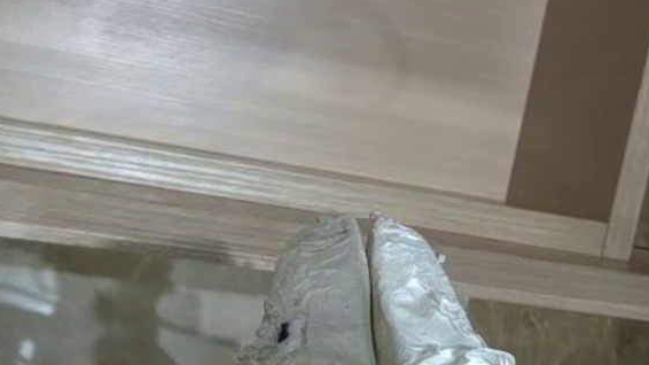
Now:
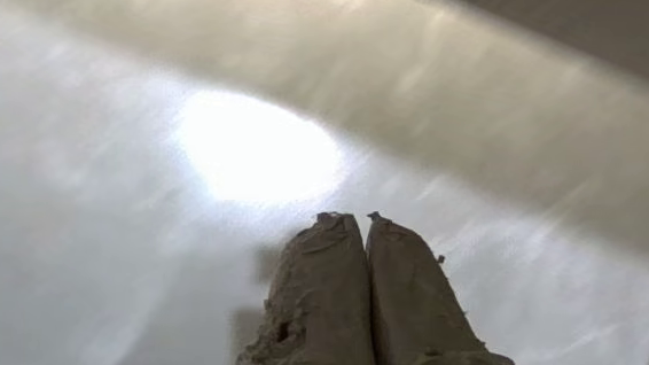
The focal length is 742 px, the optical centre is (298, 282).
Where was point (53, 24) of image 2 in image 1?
out of view
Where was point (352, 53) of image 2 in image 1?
out of view
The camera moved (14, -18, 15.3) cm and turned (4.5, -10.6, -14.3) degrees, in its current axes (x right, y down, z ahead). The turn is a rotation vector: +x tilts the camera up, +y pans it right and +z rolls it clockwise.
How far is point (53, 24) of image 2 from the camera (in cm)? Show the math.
In image 1: out of view, so can't triangulate
Depth by eye ≈ 50.4 cm
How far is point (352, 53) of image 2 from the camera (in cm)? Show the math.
In image 1: out of view, so can't triangulate
Depth by eye ≈ 51.2 cm
